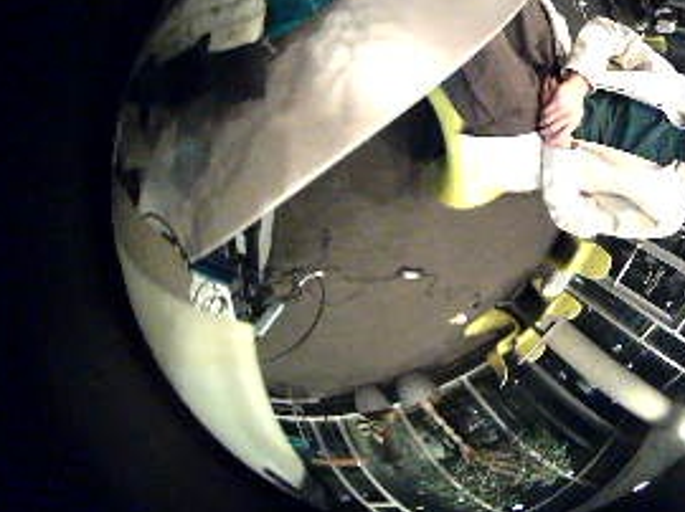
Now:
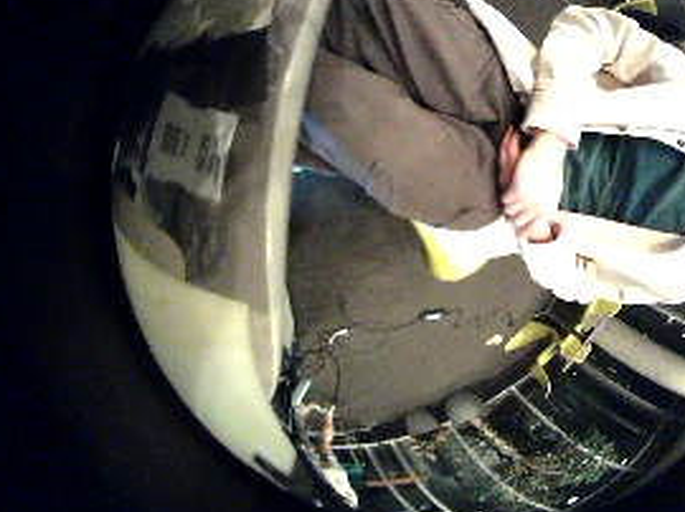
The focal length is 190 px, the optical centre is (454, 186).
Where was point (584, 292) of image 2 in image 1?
[585, 220]
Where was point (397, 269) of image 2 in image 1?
[391, 214]
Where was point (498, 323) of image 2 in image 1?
[466, 301]
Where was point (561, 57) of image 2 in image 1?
[591, 41]
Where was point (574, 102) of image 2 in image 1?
[595, 66]
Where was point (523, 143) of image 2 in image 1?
[560, 80]
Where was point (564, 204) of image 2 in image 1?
[579, 132]
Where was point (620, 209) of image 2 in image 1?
[618, 141]
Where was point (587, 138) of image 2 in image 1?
[599, 92]
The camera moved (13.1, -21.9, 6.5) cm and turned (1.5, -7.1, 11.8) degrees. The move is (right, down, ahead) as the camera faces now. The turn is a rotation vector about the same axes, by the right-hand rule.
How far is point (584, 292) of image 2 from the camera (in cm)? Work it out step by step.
In image 1: (585, 220)
Lens distortion: too large to triangulate
Depth ≈ 34.3 cm
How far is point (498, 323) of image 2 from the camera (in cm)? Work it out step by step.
In image 1: (466, 301)
Lens distortion: too large to triangulate
Depth ≈ 157.3 cm
